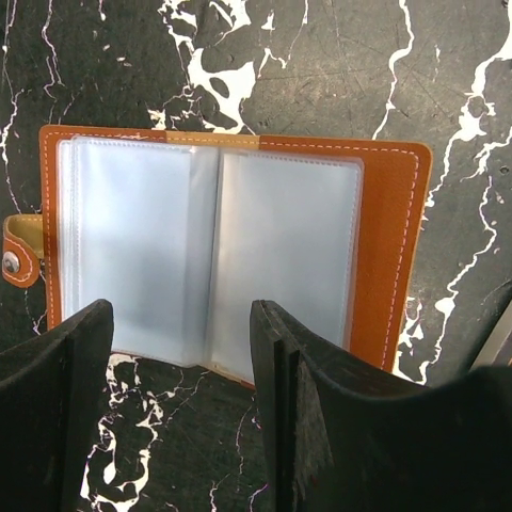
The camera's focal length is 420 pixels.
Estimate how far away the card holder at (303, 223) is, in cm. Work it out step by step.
Actual size: about 14.7 cm
Edge pixels: (4, 246), (410, 265)
Apparent size = sqrt((410 - 4)^2 + (265 - 246)^2) = 406 px
Distance = focal length * actual size / apparent size = 420 * 14.7 / 406 = 15.2 cm
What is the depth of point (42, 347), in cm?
9.6
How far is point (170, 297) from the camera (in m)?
0.178
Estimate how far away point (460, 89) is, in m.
0.149
